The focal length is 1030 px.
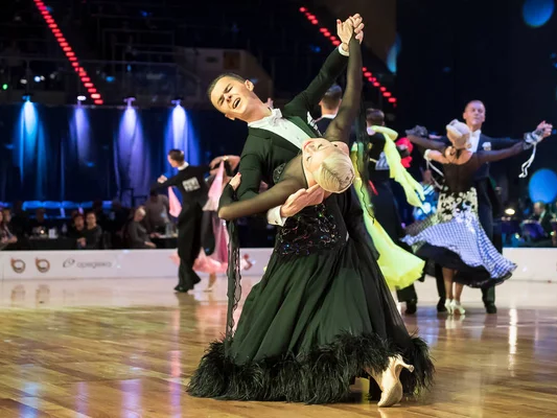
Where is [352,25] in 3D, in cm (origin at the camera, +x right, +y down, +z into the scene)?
(29, -71, 403)

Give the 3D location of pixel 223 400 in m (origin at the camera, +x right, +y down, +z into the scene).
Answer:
(-0.20, 0.69, 3.69)

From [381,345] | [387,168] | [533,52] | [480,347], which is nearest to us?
[381,345]

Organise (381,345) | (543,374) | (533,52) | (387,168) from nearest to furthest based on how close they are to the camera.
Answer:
(381,345) < (543,374) < (387,168) < (533,52)

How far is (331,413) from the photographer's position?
3.40 m

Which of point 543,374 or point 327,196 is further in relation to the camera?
point 543,374

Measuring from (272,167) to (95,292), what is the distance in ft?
23.5

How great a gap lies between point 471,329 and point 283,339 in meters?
3.16

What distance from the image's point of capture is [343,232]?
151 inches

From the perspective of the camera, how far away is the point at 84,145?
15559 millimetres

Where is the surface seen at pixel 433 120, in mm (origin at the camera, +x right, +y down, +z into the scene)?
(2369, -1353, 15844)

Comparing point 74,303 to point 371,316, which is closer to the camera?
point 371,316

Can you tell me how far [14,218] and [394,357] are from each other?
11355mm

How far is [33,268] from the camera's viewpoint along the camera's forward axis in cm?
1372

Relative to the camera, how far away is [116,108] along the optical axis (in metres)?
15.5

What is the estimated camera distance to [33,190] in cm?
1509

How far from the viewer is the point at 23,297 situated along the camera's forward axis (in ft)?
32.4

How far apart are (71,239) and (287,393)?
10970 mm

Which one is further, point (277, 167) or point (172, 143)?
point (172, 143)

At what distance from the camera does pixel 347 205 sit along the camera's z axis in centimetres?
394

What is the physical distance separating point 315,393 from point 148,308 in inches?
200

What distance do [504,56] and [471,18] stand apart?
3.06 ft

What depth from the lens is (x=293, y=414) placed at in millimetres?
3379
